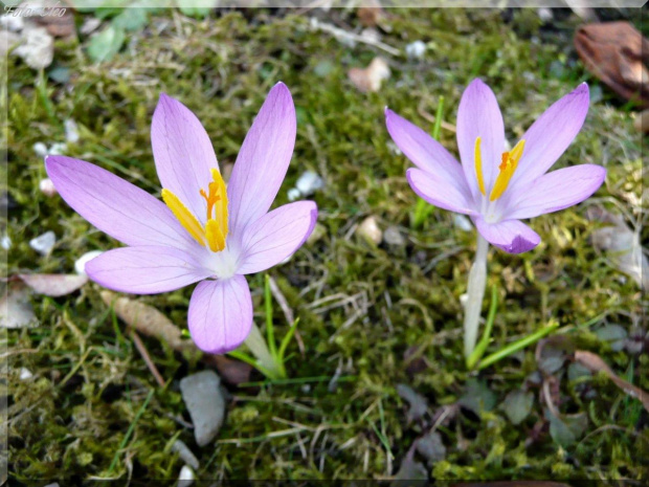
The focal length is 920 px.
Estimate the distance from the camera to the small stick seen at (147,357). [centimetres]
22.1

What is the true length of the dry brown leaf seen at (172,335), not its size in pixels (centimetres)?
4.2

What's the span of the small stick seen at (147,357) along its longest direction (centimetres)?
1.6

